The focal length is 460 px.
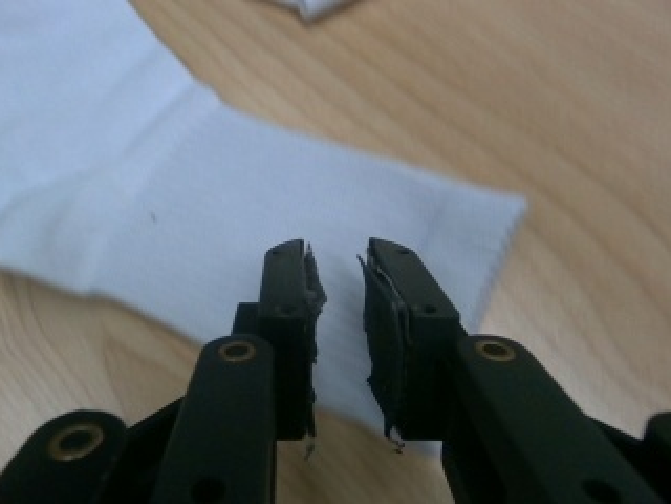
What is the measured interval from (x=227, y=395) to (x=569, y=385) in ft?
0.311

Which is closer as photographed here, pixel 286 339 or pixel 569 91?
pixel 286 339

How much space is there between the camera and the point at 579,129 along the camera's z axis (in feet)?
0.474

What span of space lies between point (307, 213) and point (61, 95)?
0.346 feet

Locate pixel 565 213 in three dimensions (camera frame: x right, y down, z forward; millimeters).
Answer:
(65, -11, 135)

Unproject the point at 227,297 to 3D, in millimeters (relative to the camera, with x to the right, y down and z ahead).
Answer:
(-31, 13, 129)

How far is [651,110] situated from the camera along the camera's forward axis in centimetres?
14.6

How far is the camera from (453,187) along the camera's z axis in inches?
5.47

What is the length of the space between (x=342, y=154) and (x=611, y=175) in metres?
0.078

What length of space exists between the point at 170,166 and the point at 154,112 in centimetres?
2.4

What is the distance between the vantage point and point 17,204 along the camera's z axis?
14.4 centimetres

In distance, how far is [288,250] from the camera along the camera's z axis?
0.315 feet

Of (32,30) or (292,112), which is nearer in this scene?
(292,112)

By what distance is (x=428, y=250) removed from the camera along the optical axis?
0.435 ft

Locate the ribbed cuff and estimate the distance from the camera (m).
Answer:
[273,198], 0.140 m

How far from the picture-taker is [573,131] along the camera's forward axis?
5.68 inches

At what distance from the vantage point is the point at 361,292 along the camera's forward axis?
0.117m

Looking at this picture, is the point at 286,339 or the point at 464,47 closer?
the point at 286,339
